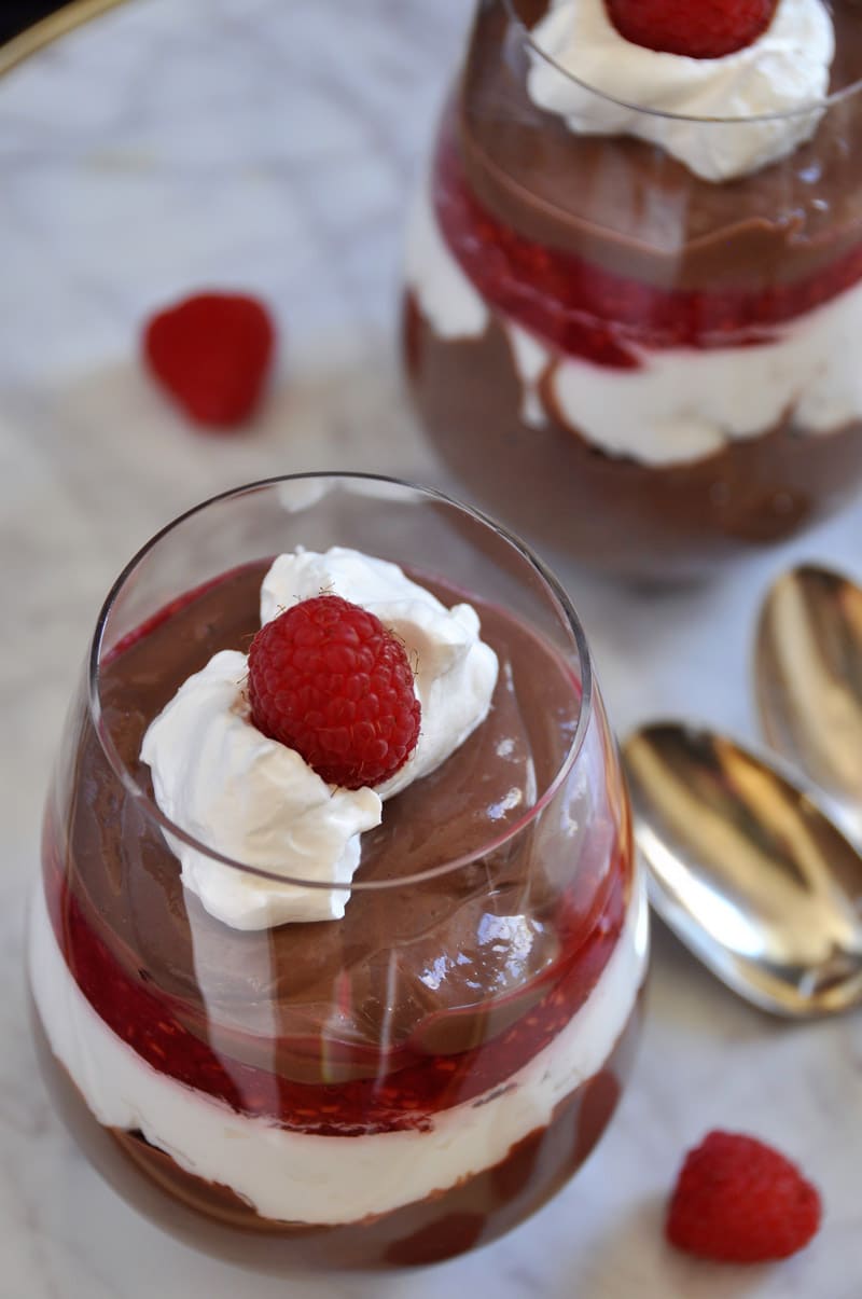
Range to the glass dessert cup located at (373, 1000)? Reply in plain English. About 32.4 centimetres.
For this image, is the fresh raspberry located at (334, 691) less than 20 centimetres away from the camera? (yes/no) no
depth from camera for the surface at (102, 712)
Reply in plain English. Looks like 34.5 centimetres.
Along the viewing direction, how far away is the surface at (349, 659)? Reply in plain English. Roughly 32.9 centimetres from the viewpoint.
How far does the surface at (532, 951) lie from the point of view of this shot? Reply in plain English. Roughly 33.4 centimetres.
